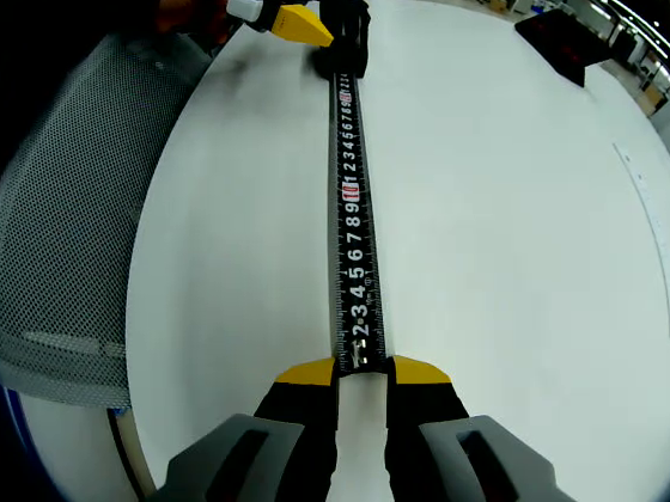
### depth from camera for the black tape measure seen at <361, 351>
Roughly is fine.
Maybe 4 inches.

